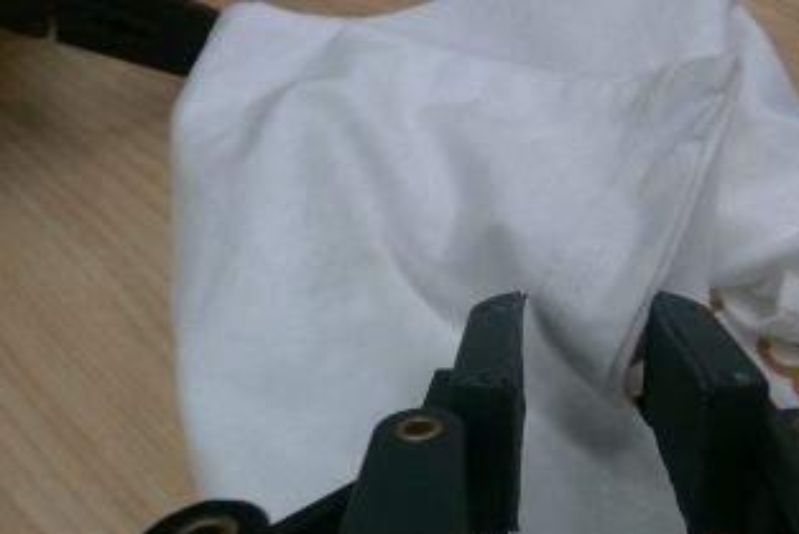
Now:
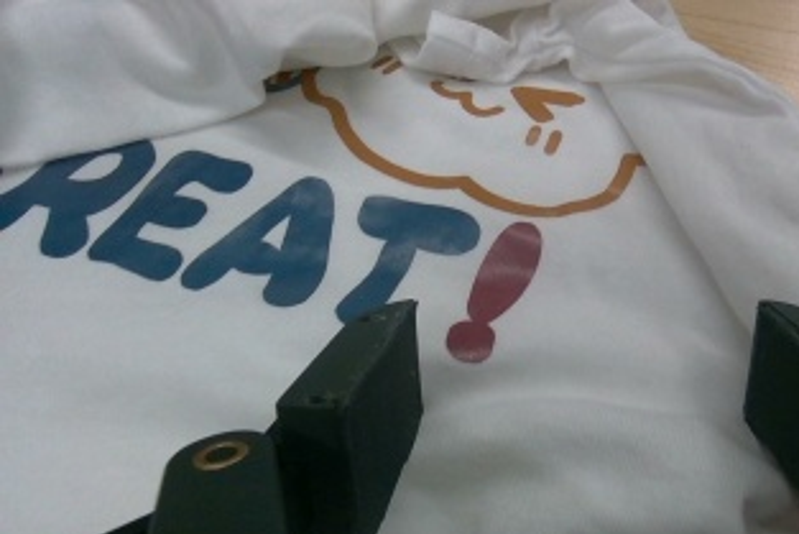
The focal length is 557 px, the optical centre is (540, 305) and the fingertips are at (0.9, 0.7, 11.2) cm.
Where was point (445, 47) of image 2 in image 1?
[796, 324]
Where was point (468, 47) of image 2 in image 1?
out of view
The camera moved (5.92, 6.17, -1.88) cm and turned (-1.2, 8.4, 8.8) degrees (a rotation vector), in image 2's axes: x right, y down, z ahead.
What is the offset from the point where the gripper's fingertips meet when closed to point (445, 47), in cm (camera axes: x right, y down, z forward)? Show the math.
In image 1: (796, 324)
Lens distortion: small
With the camera's turn undone = (796, 324) rotated by (1.2, -8.4, -8.8) degrees = (702, 280)
Shift in x = 702 - 445 = 257 px
Pixels from centre = 702 - 540 = 162 px
Depth = (focal length · move right - pixels from centre · move ahead) / shift = (557 · 5.92 - 162 · (-1.88)) / 257 = (3297.44 - (-304.56)) / 257 = 3602 / 257 = 14.0 cm
Right of the camera = (x - centre x) · depth / focal length = (445 - 540) · 14.0 / 557 = -2.4 cm
Down from the camera = (y - centre y) · depth / focal length = (47 - 305) · 14.0 / 557 = -6.5 cm
From the fingertips = (right, down, depth) - fingertips = (-2.4, -6.5, 14.0) - (0.9, 0.7, 11.2) = (-3.3, -7.2, 2.8) cm
If I closed now, would that point be between the fingertips? no
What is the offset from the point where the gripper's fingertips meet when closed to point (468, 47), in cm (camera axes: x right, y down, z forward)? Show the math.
In image 1: out of view, so can't triangulate
Depth ≈ 14.6 cm
Right of the camera = (x - centre x) · depth / focal length = (468 - 540) · 14.6 / 557 = -1.9 cm
Down from the camera = (y - centre y) · depth / focal length = (47 - 305) · 14.6 / 557 = -6.8 cm
From the fingertips = (right, down, depth) - fingertips = (-1.9, -6.8, 14.6) - (0.9, 0.7, 11.2) = (-2.8, -7.5, 3.4) cm
If I closed now, would that point be between the fingertips? no
